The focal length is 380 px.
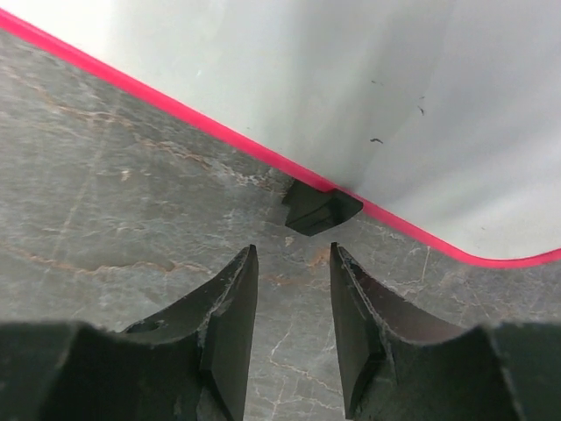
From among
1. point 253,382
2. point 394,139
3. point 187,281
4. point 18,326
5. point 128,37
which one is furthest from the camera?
point 253,382

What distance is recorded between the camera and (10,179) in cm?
14.0

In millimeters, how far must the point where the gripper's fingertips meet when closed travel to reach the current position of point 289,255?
24

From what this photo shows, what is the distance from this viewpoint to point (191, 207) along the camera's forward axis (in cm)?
15.7

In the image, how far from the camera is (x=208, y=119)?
135 millimetres

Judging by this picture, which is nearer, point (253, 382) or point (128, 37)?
point (128, 37)

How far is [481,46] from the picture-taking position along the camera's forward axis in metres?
0.123

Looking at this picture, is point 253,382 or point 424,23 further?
point 253,382

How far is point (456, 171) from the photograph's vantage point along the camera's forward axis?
14.6 cm

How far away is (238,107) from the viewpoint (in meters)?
0.134

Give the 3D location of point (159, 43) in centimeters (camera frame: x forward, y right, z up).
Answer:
(12.1, -3.8, 5.3)

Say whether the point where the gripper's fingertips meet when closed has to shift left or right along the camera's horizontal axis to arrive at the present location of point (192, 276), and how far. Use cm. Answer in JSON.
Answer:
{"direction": "left", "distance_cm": 4.4}

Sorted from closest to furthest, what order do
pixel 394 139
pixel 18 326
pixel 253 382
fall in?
pixel 18 326, pixel 394 139, pixel 253 382

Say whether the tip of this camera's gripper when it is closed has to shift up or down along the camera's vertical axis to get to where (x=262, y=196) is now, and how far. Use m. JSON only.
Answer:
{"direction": "up", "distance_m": 0.023}

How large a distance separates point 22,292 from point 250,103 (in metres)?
0.119

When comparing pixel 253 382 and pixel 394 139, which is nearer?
pixel 394 139

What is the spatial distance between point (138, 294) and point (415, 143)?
13.0 cm

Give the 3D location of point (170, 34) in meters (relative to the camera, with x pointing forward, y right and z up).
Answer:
(0.121, -0.035, 0.055)

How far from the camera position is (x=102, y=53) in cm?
12.2

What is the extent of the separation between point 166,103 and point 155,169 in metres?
0.028

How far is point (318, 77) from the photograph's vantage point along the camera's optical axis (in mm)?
133

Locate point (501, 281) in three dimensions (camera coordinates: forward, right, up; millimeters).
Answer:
(206, 124, -40)

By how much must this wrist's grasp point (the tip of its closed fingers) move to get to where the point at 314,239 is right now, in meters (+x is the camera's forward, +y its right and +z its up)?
(0.024, 0.010, 0.004)

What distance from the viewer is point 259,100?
0.134 m

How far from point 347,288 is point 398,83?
0.078m

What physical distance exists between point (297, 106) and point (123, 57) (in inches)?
2.32
